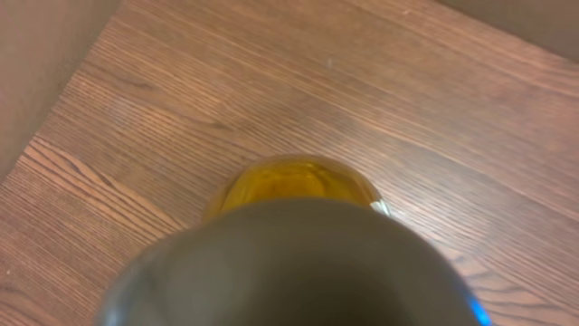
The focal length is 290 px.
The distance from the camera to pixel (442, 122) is 33 cm.
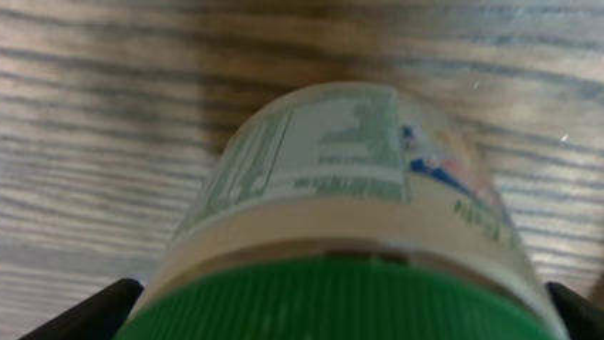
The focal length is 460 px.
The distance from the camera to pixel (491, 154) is 11 cm.
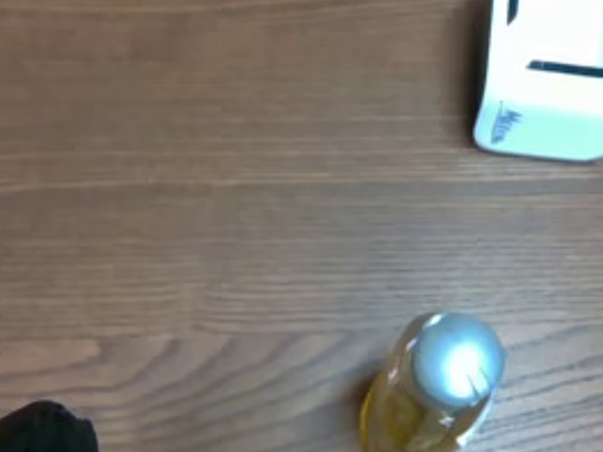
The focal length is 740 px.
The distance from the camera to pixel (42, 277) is 43 cm.
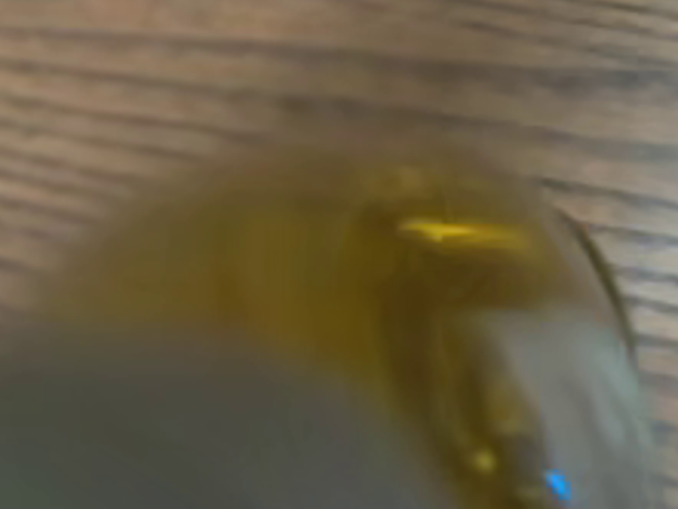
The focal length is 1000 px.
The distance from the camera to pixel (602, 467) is 18 cm.
